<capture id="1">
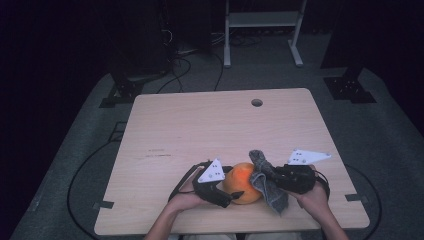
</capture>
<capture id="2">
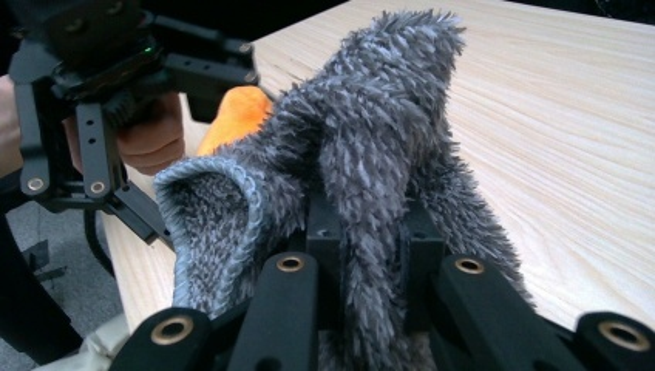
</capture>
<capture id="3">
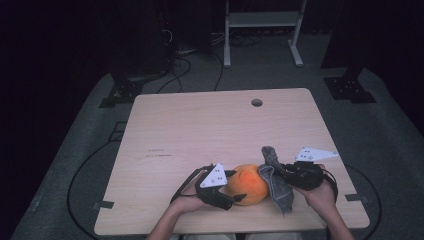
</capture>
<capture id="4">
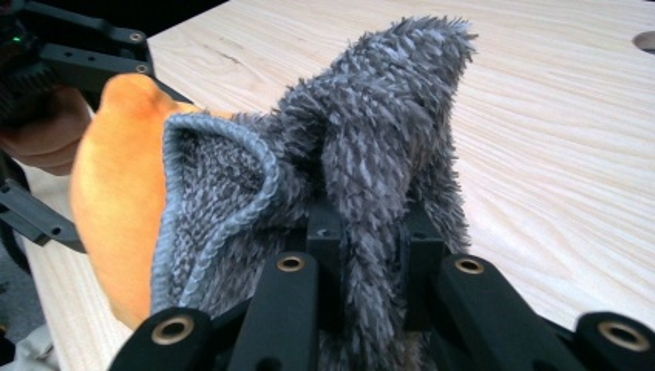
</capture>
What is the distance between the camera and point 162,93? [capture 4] 138 millimetres.
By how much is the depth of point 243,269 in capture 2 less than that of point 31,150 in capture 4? 103 millimetres.
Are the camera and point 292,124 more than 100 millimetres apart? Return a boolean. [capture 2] False
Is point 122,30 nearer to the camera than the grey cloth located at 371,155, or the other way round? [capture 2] The grey cloth located at 371,155.
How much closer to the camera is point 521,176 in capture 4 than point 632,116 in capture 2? 55 millimetres.
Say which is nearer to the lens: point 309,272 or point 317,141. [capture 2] Point 309,272.
